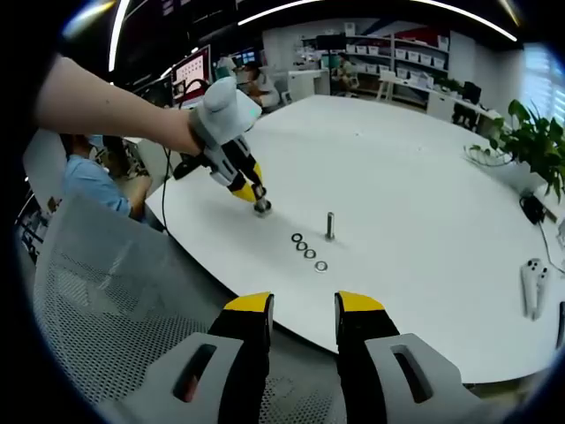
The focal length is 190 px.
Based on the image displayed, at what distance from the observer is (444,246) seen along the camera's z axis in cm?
25.9

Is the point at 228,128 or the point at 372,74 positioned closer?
the point at 228,128

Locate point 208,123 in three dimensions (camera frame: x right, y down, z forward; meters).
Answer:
(-0.104, -0.104, 0.186)

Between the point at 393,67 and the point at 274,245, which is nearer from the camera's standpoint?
the point at 274,245

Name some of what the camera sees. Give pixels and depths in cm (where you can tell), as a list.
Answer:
- mesh-backed chair (106, 300)
- leafy plant (534, 146)
- stud (262, 206): 35.0 cm

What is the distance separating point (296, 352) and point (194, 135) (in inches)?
12.47

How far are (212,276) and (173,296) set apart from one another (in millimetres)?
86

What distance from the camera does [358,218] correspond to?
0.33m

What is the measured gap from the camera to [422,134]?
1.894 ft

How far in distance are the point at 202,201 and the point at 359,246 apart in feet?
1.21

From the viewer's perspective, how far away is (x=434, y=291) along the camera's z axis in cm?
20.9

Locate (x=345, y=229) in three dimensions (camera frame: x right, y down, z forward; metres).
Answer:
(0.086, 0.032, 0.319)

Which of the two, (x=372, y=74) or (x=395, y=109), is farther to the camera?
(x=372, y=74)

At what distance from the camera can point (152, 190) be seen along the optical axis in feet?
2.28

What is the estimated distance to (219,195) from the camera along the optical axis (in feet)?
1.41

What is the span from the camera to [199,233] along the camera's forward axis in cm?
34.9

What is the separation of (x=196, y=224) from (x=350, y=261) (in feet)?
1.05

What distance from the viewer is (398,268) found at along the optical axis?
9.87 inches
